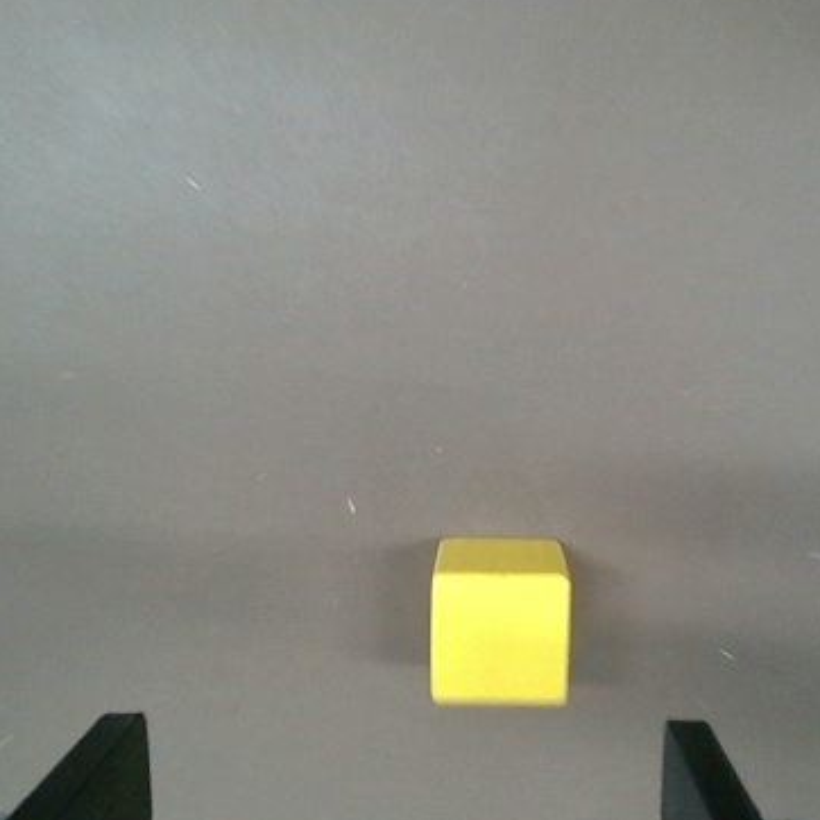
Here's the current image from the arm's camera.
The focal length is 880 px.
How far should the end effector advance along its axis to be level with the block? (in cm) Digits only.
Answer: 14.4
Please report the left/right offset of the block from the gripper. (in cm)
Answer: 2.2 to the right
